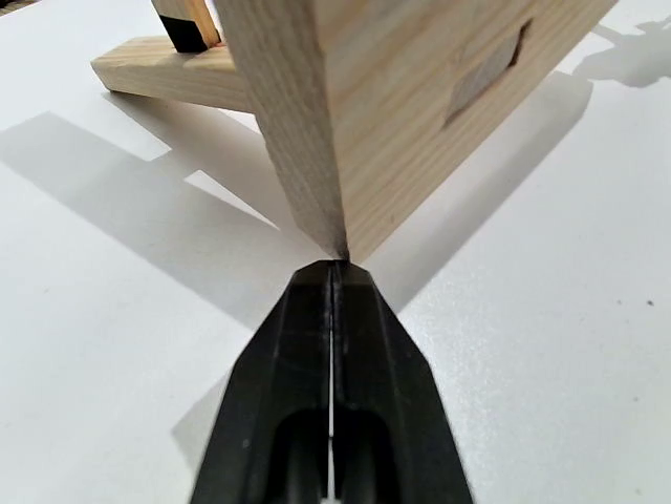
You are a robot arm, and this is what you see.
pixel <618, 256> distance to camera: 13.4 centimetres
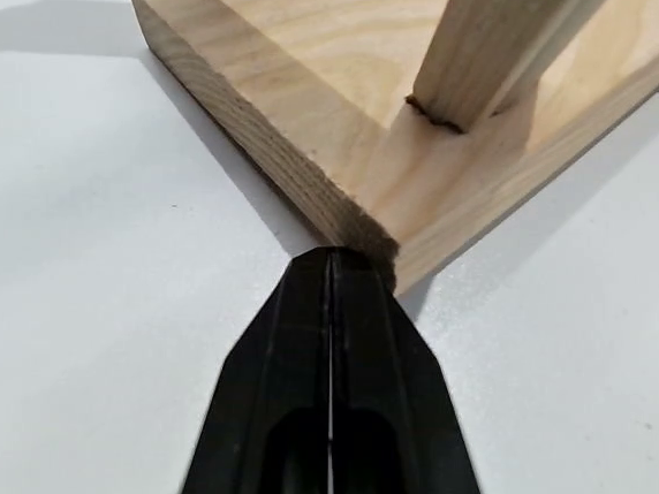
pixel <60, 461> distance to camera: 8.2 centimetres
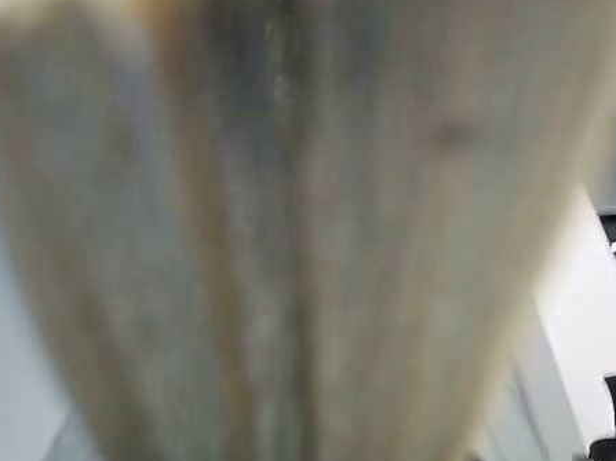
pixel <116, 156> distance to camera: 4.2 centimetres
